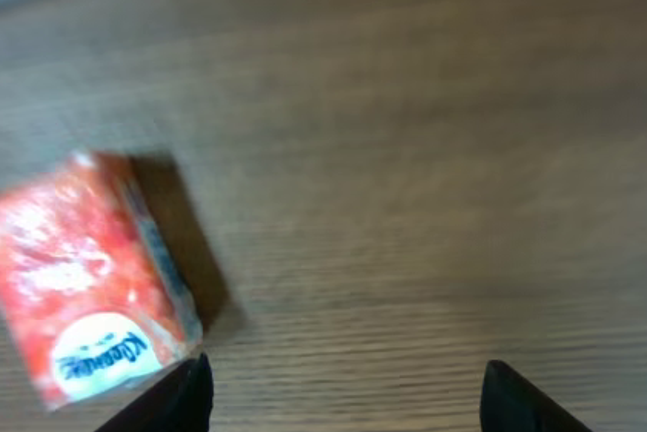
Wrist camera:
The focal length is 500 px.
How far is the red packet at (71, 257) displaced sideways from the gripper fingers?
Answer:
That's 87 millimetres to the left.
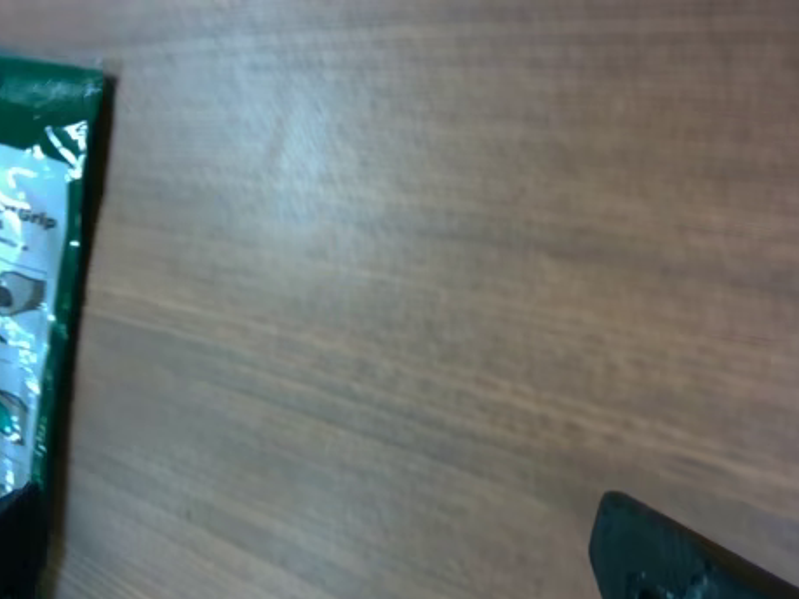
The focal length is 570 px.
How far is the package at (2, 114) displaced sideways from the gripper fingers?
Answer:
That's 146 millimetres to the left.
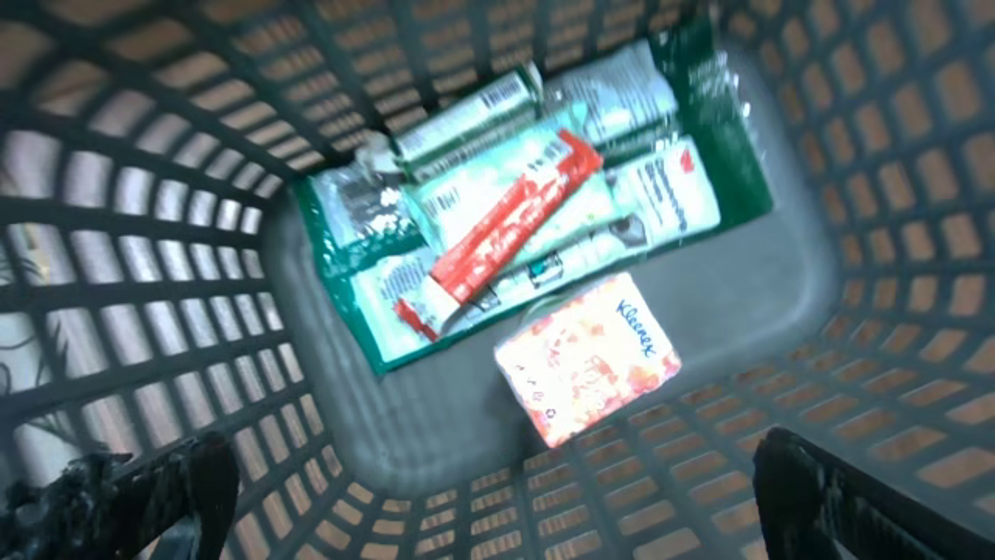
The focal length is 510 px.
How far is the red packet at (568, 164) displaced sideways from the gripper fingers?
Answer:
That's 41 millimetres to the right.
